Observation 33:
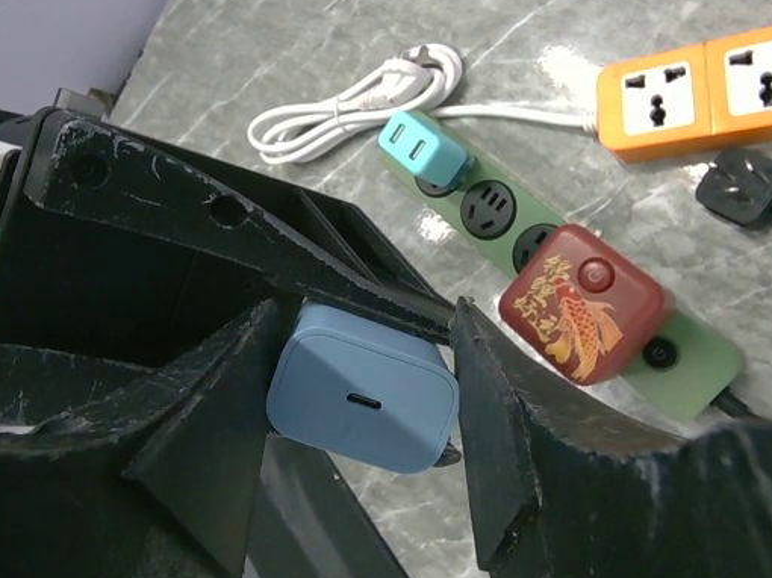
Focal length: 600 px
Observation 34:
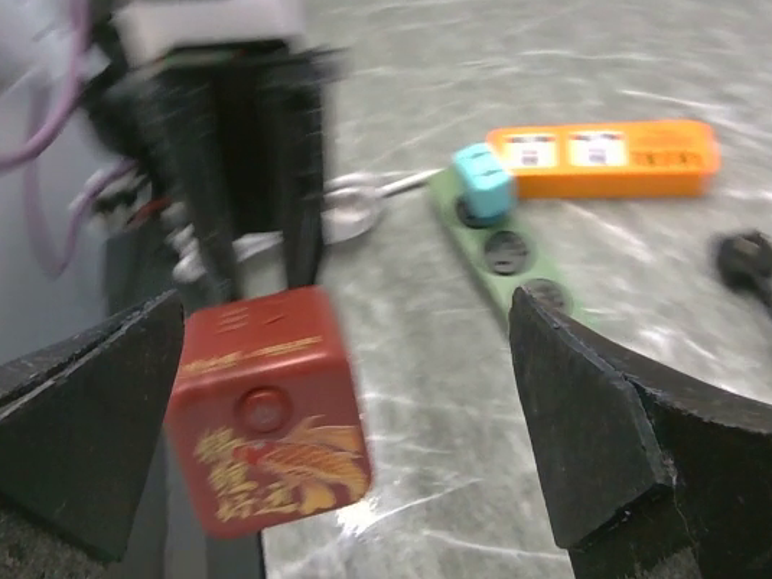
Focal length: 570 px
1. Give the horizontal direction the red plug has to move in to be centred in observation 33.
left
